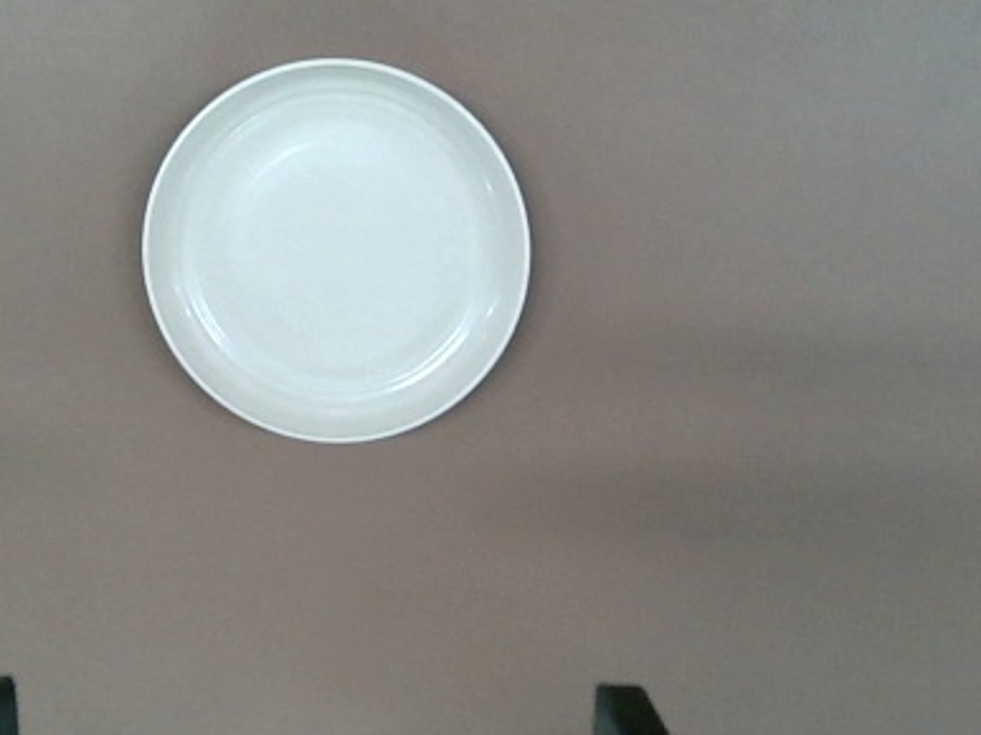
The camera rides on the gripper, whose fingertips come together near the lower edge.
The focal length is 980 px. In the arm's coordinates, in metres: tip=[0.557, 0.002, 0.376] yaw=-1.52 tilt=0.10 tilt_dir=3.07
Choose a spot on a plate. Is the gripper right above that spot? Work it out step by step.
Plate: pixel (335, 236)
Spot straight below the gripper: (360, 309)
Error right in the picture ≈ -0.013 m
Error up in the picture ≈ 0.039 m
Picture right, in the arm's axes = (cos(yaw), sin(yaw)) = (cos(-1.52), sin(-1.52)) = (0.051, -0.999)
Picture up, in the arm's axes = (-sin(yaw), cos(yaw)) = (0.999, 0.051)
Move = error right × picture right + error up × picture up = -0.013 × (0.051, -0.999) + 0.039 × (0.999, 0.051) = (0.038, 0.015) m
New position = tip + move = (0.557, 0.002) + (0.038, 0.015) = (0.595, 0.017) m
Distance to move = √(0.038² + 0.015²) = 0.041 m
Lined up (within 0.02 m)? 0.041 ≥ 0.02, so no
